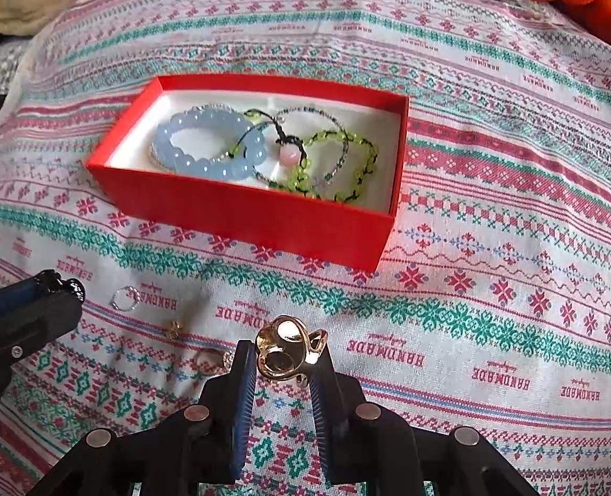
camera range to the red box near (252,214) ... 0.17 metres
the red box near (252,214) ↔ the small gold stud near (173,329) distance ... 0.08 metres
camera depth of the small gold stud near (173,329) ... 0.17 metres
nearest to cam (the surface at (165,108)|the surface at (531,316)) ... the surface at (531,316)
